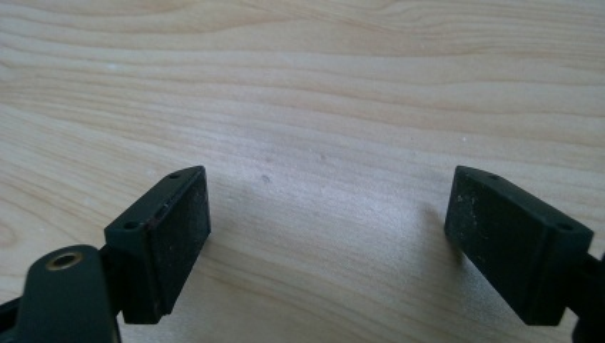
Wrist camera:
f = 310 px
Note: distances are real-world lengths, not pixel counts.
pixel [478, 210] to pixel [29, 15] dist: 9in
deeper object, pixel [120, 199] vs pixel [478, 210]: pixel [120, 199]
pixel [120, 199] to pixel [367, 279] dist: 4in
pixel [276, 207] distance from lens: 4in
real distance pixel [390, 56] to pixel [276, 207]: 3in
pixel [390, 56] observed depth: 5in
